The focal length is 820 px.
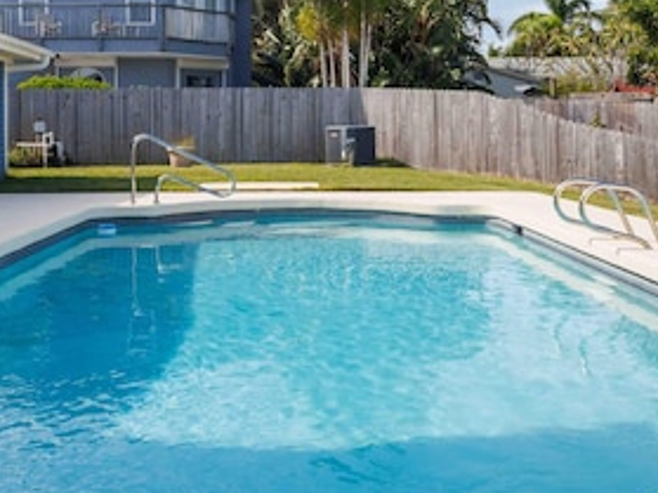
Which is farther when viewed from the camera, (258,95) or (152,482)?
(258,95)

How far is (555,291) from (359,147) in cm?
1061

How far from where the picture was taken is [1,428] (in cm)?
391

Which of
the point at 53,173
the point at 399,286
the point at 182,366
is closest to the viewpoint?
the point at 182,366

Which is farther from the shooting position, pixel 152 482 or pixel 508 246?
pixel 508 246

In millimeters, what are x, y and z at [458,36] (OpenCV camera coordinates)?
(4373, -7129, 27294)

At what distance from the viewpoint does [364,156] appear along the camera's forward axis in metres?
17.5

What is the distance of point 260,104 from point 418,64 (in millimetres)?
9646

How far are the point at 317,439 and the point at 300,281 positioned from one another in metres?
3.37

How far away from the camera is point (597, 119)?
1751cm

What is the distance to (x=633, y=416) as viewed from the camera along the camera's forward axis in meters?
4.35

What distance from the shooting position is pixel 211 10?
22.7 m

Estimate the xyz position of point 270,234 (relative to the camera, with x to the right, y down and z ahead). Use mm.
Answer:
(-715, -157, 9796)

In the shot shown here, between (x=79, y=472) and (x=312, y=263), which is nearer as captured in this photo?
(x=79, y=472)

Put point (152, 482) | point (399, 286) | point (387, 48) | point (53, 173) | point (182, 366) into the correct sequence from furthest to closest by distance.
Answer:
point (387, 48), point (53, 173), point (399, 286), point (182, 366), point (152, 482)

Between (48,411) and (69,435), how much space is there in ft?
1.21

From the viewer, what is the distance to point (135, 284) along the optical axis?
7.19 meters

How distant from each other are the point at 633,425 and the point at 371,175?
11.0m

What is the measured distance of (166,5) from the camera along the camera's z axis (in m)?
20.3

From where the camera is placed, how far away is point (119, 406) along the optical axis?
4.30 meters

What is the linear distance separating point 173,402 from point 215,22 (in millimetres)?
19531

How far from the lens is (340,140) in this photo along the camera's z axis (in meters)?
17.5

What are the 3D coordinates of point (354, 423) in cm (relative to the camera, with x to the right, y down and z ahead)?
(12, 87, 422)
